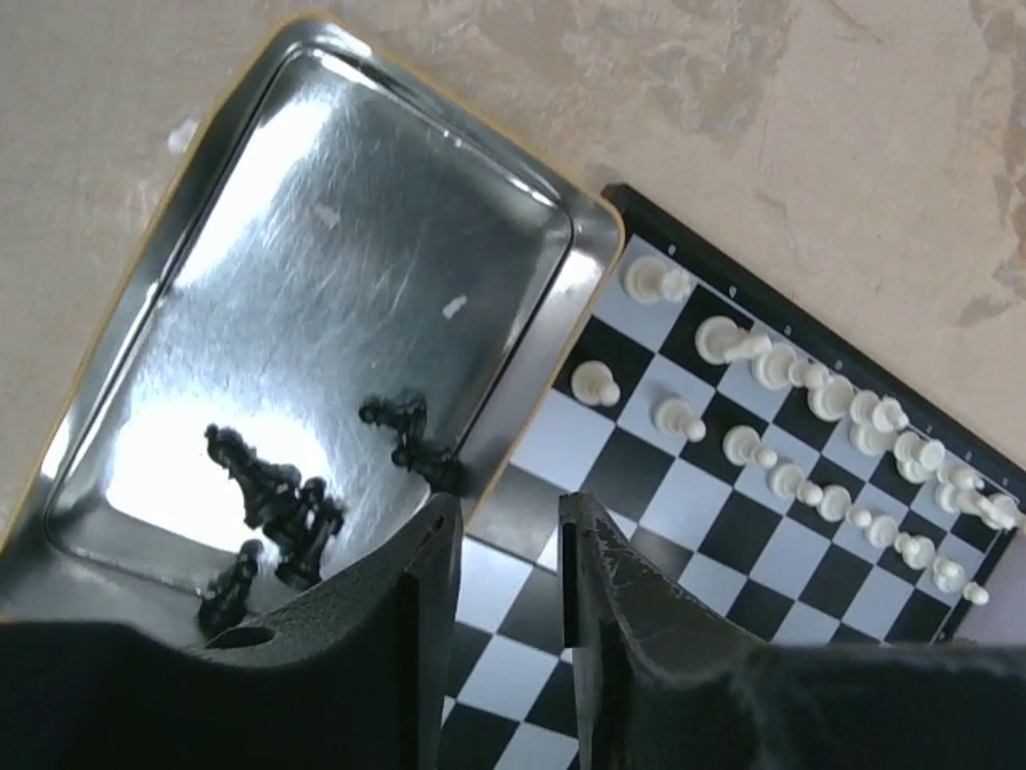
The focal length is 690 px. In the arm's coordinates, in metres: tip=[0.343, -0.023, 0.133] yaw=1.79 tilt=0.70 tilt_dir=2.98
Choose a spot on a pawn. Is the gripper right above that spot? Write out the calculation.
Pawn: pixel (678, 424)
Where the gripper would land: (439, 403)
Error right in the image ≈ 0.086 m
Error up in the image ≈ -0.008 m
Image right, in the arm's axes = (cos(yaw), sin(yaw)) = (cos(1.79), sin(1.79)) = (-0.217, 0.976)
Image up, in the arm's axes = (-sin(yaw), cos(yaw)) = (-0.976, -0.217)
Move = error right × image right + error up × image up = 0.086 × (-0.217, 0.976) + (-0.008) × (-0.976, -0.217) = (-0.011, 0.086) m
Target = tip + move = (0.343, -0.023) + (-0.011, 0.086) = (0.332, 0.063) m
Distance to move = √((-0.011)² + 0.086²) = 0.087 m
Lined up (within 0.02 m)? 0.087 ≥ 0.02, so no
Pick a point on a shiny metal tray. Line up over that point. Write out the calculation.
Shiny metal tray: pixel (377, 257)
Where the gripper would land: (439, 403)
Error right in the image ≈ -0.021 m
Error up in the image ≈ 0.054 m
Image right, in the arm's axes = (cos(yaw), sin(yaw)) = (cos(1.79), sin(1.79)) = (-0.217, 0.976)
Image up, in the arm's axes = (-sin(yaw), cos(yaw)) = (-0.976, -0.217)
Move = error right × image right + error up × image up = -0.021 × (-0.217, 0.976) + 0.054 × (-0.976, -0.217) = (-0.048, -0.032) m
Target = tip + move = (0.343, -0.023) + (-0.048, -0.032) = (0.295, -0.055) m
Distance to move = √((-0.048)² + (-0.032)²) = 0.058 m
Lined up before the move (within 0.02 m)? 0.058 ≥ 0.02, so no
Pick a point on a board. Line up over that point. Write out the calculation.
Board: pixel (787, 570)
Where the gripper would land: (439, 403)
Error right in the image ≈ 0.153 m
Error up in the image ≈ -0.082 m
Image right, in the arm's axes = (cos(yaw), sin(yaw)) = (cos(1.79), sin(1.79)) = (-0.217, 0.976)
Image up, in the arm's axes = (-sin(yaw), cos(yaw)) = (-0.976, -0.217)
Move = error right × image right + error up × image up = 0.153 × (-0.217, 0.976) + (-0.082) × (-0.976, -0.217) = (0.047, 0.167) m
Target = tip + move = (0.343, -0.023) + (0.047, 0.167) = (0.390, 0.144) m
Distance to move = √(0.047² + 0.167²) = 0.173 m
Lined up before the move (within 0.02 m)? 0.173 ≥ 0.02, so no
